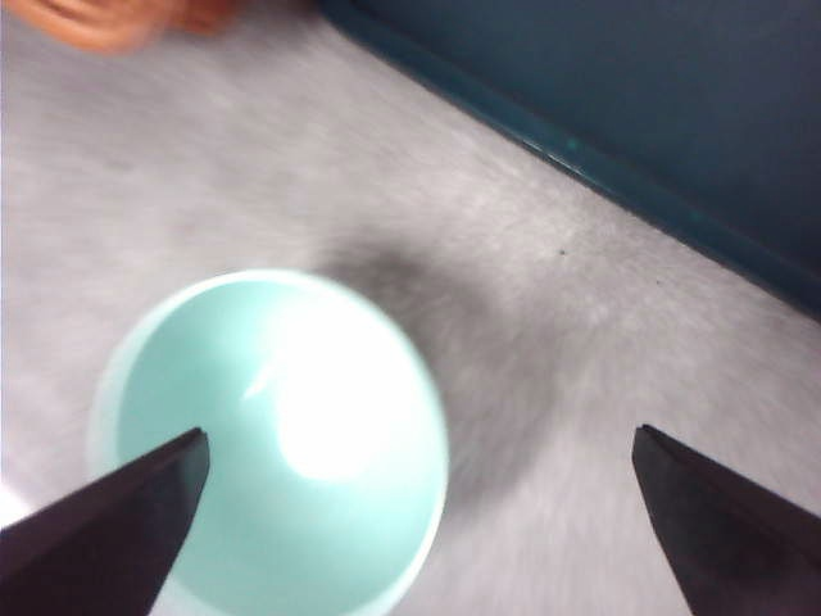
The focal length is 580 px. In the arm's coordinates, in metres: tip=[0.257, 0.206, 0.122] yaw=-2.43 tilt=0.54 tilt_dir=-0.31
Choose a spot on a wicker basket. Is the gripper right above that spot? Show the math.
Wicker basket: at (109, 26)
Going straight down, the gripper lands at: (498, 406)
Error right in the image ≈ -0.113 m
Error up in the image ≈ 0.123 m
Image right, in the arm's axes = (cos(yaw), sin(yaw)) = (cos(-2.43), sin(-2.43)) = (-0.757, -0.653)
Image up, in the arm's axes = (-sin(yaw), cos(yaw)) = (0.653, -0.757)
Move = error right * image right + error up * image up = -0.113 * (-0.757, -0.653) + 0.123 * (0.653, -0.757) = (0.166, -0.019) m
New position = tip + move = (0.257, 0.206) + (0.166, -0.019) = (0.423, 0.187) m
Distance to move = sqrt(0.166^2 + (-0.019)^2) = 0.167 m
Lined up (within 0.02 m)? 0.167 >= 0.02, so no
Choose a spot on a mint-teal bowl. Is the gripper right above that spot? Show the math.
Mint-teal bowl: at (312, 394)
Going straight down, the gripper lands at: (498, 406)
Error right in the image ≈ -0.076 m
Error up in the image ≈ 0.002 m
Image right, in the arm's axes = (cos(yaw), sin(yaw)) = (cos(-2.43), sin(-2.43)) = (-0.757, -0.653)
Image up, in the arm's axes = (-sin(yaw), cos(yaw)) = (0.653, -0.757)
Move = error right * image right + error up * image up = -0.076 * (-0.757, -0.653) + 0.002 * (0.653, -0.757) = (0.059, 0.048) m
New position = tip + move = (0.257, 0.206) + (0.059, 0.048) = (0.316, 0.254) m
Distance to move = sqrt(0.059^2 + 0.048^2) = 0.076 m
Lined up (within 0.02 m)? 0.076 >= 0.02, so no
